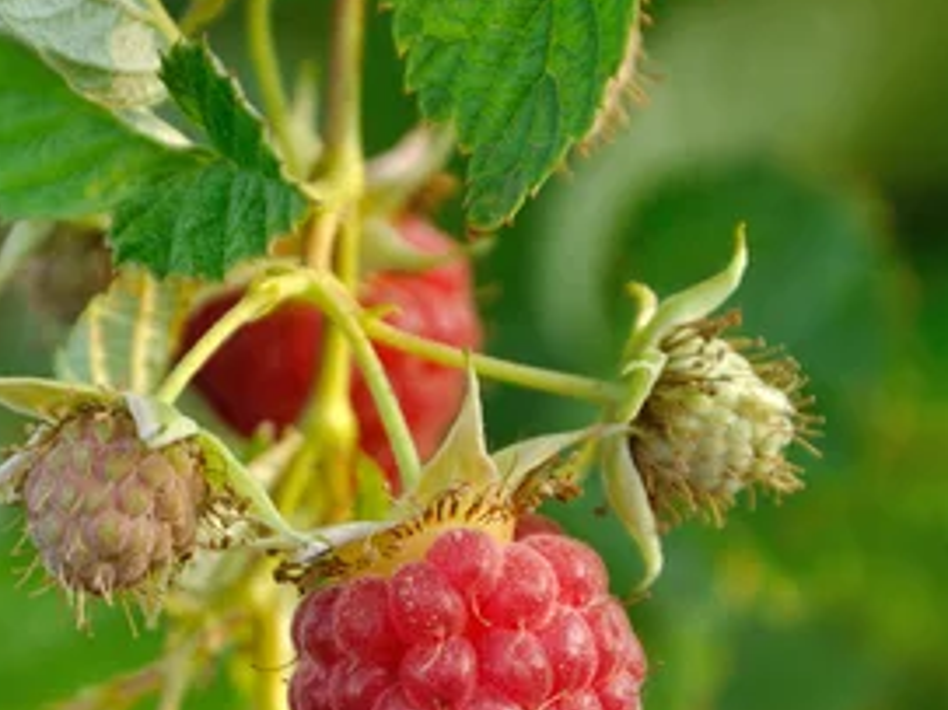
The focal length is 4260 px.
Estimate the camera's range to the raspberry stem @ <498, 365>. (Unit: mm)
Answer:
Approximately 233 millimeters.
